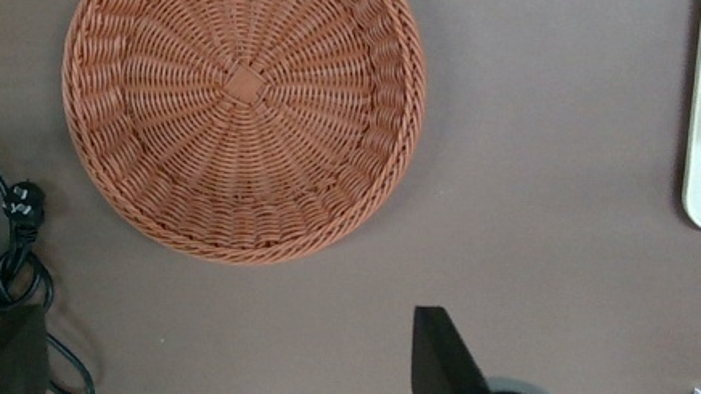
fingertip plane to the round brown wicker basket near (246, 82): 0.38 m
